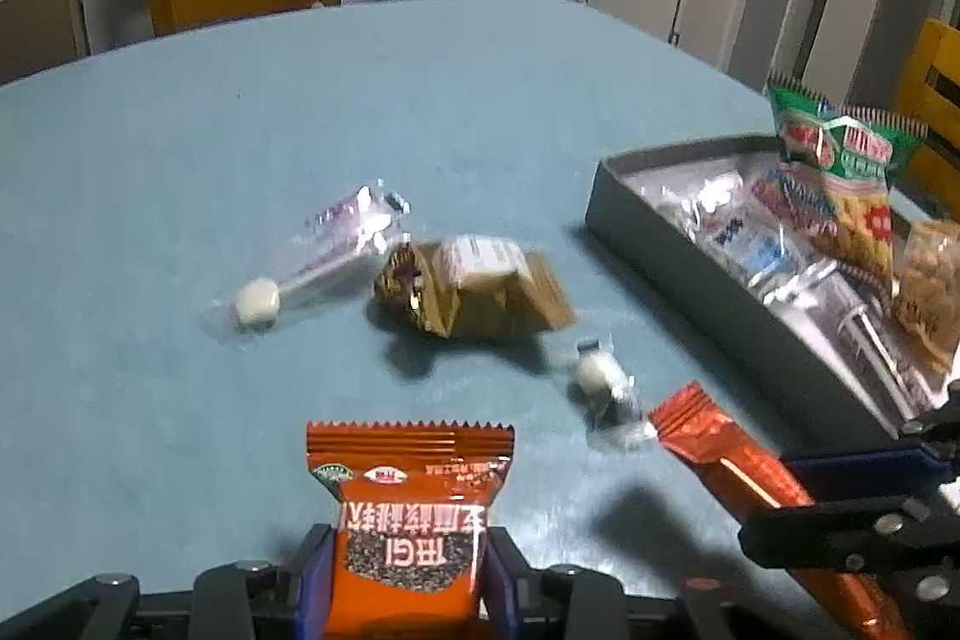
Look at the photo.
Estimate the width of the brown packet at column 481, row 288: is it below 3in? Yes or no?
yes
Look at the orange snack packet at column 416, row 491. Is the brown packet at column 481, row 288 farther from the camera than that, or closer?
farther
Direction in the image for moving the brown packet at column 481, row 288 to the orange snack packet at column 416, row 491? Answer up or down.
down
